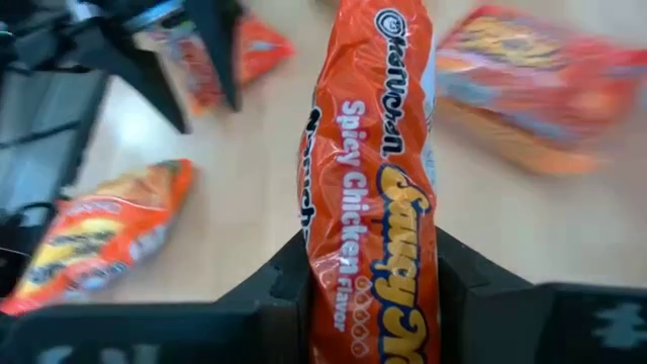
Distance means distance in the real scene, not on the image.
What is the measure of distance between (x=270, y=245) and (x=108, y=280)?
0.13 meters

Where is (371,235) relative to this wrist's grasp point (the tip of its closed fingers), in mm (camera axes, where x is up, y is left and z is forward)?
(7, 0, -38)

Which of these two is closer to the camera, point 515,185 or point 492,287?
point 492,287

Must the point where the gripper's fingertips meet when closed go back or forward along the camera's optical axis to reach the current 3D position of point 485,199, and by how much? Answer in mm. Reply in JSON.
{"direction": "forward", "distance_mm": 111}

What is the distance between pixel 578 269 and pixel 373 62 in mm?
186

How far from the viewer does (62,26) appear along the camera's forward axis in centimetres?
20.5

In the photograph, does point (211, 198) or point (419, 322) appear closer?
point (419, 322)

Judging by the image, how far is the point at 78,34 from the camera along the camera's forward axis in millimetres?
203

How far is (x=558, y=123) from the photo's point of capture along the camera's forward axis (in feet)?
0.64

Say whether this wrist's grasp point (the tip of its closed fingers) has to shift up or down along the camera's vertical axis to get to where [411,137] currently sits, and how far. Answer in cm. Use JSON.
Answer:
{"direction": "up", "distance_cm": 3.0}

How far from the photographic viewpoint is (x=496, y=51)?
23.0 cm

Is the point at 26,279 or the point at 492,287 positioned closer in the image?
the point at 492,287

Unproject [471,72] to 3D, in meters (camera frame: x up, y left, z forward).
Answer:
(0.077, -0.104, 0.229)

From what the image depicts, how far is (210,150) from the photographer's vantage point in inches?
12.57

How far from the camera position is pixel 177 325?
0.04 m

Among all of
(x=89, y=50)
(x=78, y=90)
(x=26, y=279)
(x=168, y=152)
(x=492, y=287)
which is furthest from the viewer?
(x=78, y=90)

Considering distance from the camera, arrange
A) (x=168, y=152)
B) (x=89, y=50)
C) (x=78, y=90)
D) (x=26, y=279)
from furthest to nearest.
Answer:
(x=78, y=90)
(x=168, y=152)
(x=26, y=279)
(x=89, y=50)

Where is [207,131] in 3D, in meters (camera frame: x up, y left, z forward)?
(0.051, 0.117, 0.333)

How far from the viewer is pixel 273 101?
1.069ft

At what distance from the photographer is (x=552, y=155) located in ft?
0.66

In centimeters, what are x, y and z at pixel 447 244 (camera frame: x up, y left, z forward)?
(-1.5, -3.1, 8.2)

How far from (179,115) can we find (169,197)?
0.07m

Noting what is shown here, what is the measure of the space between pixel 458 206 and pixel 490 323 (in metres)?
0.18

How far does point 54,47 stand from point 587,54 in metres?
0.34

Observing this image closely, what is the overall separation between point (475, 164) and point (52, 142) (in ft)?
1.58

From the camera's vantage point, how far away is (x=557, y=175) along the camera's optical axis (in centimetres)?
21.3

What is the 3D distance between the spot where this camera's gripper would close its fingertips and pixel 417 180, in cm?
3.9
